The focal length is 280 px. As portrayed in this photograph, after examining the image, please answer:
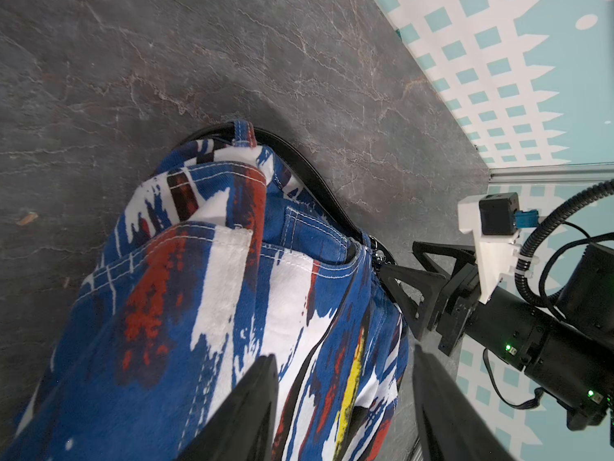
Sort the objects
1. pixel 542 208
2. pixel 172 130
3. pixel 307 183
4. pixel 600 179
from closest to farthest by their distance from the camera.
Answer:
pixel 172 130 < pixel 307 183 < pixel 600 179 < pixel 542 208

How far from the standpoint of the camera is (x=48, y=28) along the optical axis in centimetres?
17.2

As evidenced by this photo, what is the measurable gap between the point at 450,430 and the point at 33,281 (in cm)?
22.2

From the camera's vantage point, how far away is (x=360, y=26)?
1.077 feet

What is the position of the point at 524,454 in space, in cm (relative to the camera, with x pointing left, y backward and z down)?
(-46.1, -54.6, 44.2)

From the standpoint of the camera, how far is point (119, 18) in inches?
7.44

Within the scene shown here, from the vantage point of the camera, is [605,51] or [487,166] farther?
[487,166]

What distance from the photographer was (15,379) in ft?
0.584

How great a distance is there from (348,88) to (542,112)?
391 mm

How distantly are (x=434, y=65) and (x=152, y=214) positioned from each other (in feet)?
1.518

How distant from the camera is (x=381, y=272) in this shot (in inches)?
10.51

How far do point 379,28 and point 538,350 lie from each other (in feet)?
1.264

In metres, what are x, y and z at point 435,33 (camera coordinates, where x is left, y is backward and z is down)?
(-0.189, -0.373, -0.270)

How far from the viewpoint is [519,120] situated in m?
0.478

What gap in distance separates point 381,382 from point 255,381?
223 millimetres

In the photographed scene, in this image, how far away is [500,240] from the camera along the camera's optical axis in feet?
0.675

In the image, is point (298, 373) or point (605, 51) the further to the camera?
point (605, 51)

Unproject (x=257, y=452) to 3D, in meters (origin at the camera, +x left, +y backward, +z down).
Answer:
(0.011, -0.069, 0.049)

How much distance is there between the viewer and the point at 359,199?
346 mm

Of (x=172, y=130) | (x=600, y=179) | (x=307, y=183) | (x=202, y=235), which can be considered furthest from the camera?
(x=600, y=179)

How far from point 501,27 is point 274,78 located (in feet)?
1.063

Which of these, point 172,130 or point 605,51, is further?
point 605,51

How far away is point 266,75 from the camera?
25.5 cm
